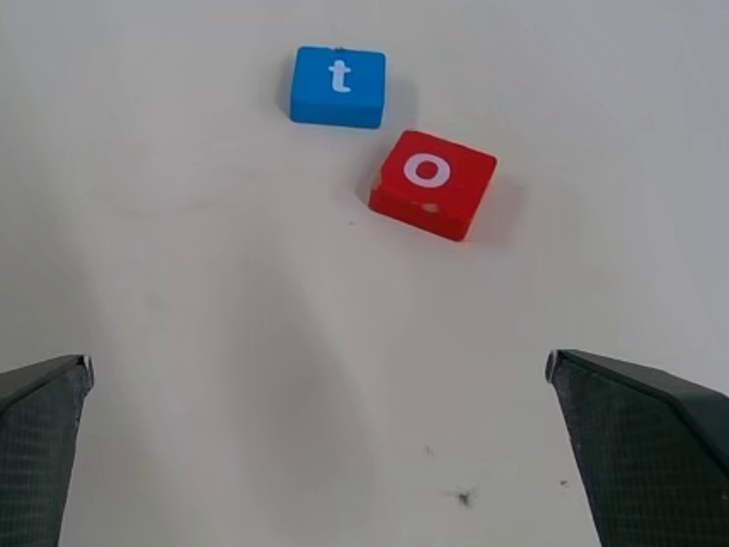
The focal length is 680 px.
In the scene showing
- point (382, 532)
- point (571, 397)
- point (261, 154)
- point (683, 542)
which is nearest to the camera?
point (683, 542)

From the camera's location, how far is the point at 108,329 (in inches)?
7.36

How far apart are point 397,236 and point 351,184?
2.5 cm

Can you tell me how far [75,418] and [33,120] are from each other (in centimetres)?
17.1

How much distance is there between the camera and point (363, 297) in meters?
0.202

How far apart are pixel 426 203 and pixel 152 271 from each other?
8.6 centimetres

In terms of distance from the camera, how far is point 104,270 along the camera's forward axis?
7.80 inches

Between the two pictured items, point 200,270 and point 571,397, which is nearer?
point 571,397

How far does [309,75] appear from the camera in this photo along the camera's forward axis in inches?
9.27

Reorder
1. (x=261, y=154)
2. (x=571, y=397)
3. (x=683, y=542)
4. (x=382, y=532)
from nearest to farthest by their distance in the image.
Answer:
(x=683, y=542)
(x=571, y=397)
(x=382, y=532)
(x=261, y=154)

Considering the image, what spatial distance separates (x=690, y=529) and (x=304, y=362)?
128mm

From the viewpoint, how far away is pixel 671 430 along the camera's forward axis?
7.6 centimetres

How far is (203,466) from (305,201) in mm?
92

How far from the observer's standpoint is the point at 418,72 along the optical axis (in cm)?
26.0

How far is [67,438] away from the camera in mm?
88

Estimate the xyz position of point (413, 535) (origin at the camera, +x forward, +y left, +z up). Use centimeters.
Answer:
(16.4, -1.2, -6.5)

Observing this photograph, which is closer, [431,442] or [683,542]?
[683,542]

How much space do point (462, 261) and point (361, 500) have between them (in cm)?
8.2

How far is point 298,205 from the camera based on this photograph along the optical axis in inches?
8.62

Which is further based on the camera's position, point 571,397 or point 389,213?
point 389,213

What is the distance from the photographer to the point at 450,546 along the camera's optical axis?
16.3cm

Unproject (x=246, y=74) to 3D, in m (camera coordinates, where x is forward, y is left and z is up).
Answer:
(0.251, 0.044, 0.074)

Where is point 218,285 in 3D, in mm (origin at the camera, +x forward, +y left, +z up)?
(200, 44, -4)
